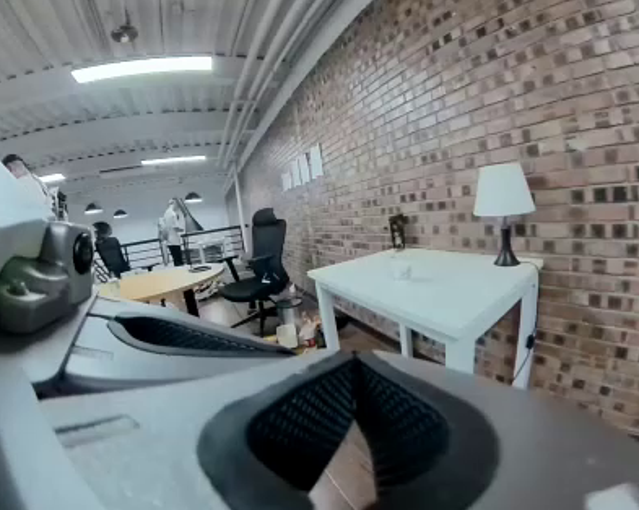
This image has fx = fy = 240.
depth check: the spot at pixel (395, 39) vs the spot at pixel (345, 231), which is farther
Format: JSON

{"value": "spot at pixel (345, 231)"}

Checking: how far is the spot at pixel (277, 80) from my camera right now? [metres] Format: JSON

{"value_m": 2.64}

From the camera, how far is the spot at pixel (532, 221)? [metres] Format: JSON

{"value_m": 0.71}

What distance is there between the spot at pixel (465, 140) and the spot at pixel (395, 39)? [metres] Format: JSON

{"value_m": 0.79}

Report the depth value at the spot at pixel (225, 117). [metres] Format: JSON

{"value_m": 3.95}

